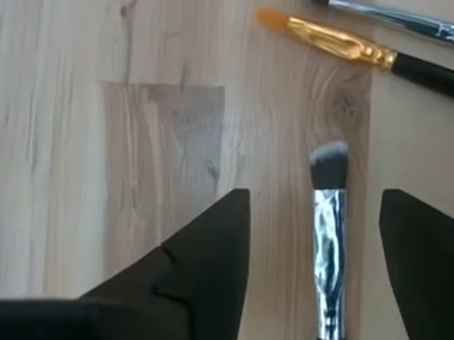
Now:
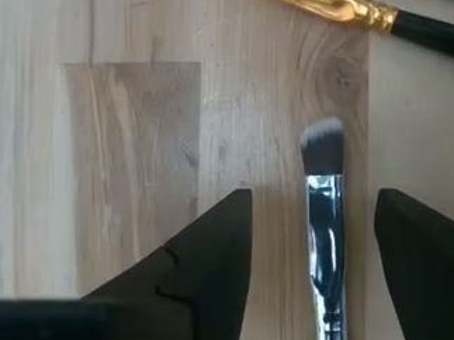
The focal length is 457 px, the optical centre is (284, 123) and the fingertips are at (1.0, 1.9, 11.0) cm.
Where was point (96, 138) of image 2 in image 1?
[127, 149]
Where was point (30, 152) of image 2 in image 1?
[65, 160]
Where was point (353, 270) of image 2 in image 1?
[351, 271]
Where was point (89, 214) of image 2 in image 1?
[117, 218]
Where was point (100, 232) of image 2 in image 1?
[126, 235]
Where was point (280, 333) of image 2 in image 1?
[285, 326]
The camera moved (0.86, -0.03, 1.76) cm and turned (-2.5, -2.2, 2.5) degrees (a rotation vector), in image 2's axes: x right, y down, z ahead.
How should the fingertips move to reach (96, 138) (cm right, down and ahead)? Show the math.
In image 1: (127, 149)
Lens distortion: small
Corrected for the turn = (127, 149) rotated by (2.5, 2.2, -2.5) degrees = (147, 135)
Shift in x = 147 − 96 = 51 px
Pixels from centre = 147 − 284 = -137 px
Depth = (focal length × move right − pixels from centre × move ahead) ÷ shift = (457 × 0.86 − (-137) × 1.76) ÷ 51 = (393.02 − (-241.12)) ÷ 51 = 634.14 ÷ 51 = 12.4 cm
Right of the camera = (x − centre x) × depth ÷ focal length = (96 − 284) × 12.4 ÷ 457 = -5.1 cm
Down from the camera = (y − centre y) × depth ÷ focal length = (138 − 123) × 12.4 ÷ 457 = 0.4 cm
Offset = (right, down, depth) − fingertips = (-5.1, 0.4, 12.4) − (1.0, 1.9, 11.0) = (-6.1, -1.5, 1.4) cm
Would the fingertips close on that exact spot? no
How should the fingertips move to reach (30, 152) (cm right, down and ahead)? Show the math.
In image 1: (65, 160)
Lens distortion: small
Corrected for the turn = (65, 160) rotated by (2.5, 2.2, -2.5) degrees = (88, 148)
Shift in x = 88 − 30 = 58 px
Pixels from centre = 88 − 284 = -196 px
Depth = (focal length × move right − pixels from centre × move ahead) ÷ shift = (457 × 0.86 − (-196) × 1.76) ÷ 58 = (393.02 − (-344.96)) ÷ 58 = 737.98 ÷ 58 = 12.7 cm
Right of the camera = (x − centre x) × depth ÷ focal length = (30 − 284) × 12.7 ÷ 457 = -7.1 cm
Down from the camera = (y − centre y) × depth ÷ focal length = (152 − 123) × 12.7 ÷ 457 = 0.8 cm
Offset = (right, down, depth) − fingertips = (-7.1, 0.8, 12.7) − (1.0, 1.9, 11.0) = (-8.1, -1.1, 1.7) cm
Would the fingertips close on that exact spot? no
